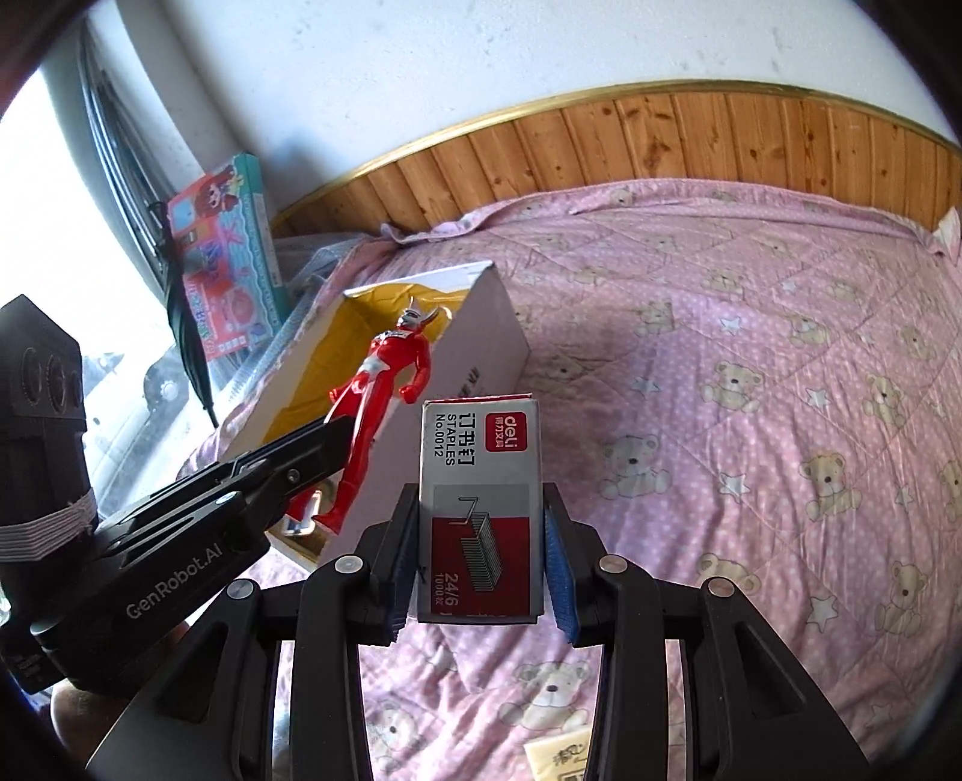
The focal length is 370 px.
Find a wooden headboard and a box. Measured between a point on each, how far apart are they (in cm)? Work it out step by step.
Wooden headboard: at (582, 125), depth ≈ 47.3 cm
Box: at (479, 538), depth ≈ 10.2 cm
Gap across the image ≈ 52.1 cm
Depth gap = 47.3 - 10.2 = 37.1 cm
Total distance = √(gap across the image² + depth gap²) = √(52.1² + 37.1²) = 64.0 cm
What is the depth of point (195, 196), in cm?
63.9
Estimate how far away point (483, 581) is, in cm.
9.7
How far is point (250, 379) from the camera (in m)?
0.702
